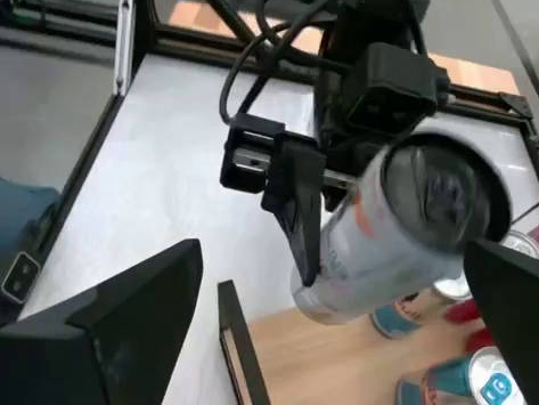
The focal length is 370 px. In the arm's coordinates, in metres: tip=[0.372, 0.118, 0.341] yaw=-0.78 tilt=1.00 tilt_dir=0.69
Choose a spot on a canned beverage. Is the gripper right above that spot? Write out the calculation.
Canned beverage: at (415, 234)
Where the gripper would land: below the picture
Gap right in the picture ≈ 0.035 m
Gap up in the picture ≈ 0.021 m
Picture right, in the arm's axes = (cos(yaw), sin(yaw)) = (cos(-0.78), sin(-0.78)) = (0.711, -0.703)
Picture up, in the arm's axes = (-sin(yaw), cos(yaw)) = (0.703, 0.711)
Move = gap right × picture right + gap up × picture up = 0.035 × (0.711, -0.703) + 0.021 × (0.703, 0.711) = (0.040, -0.010) m
New position = tip + move = (0.372, 0.118) + (0.040, -0.010) = (0.412, 0.108) m
Distance to move = √(0.040² + (-0.010)²) = 0.041 m
Lined up (within 0.02 m)? 0.041 ≥ 0.02, so no
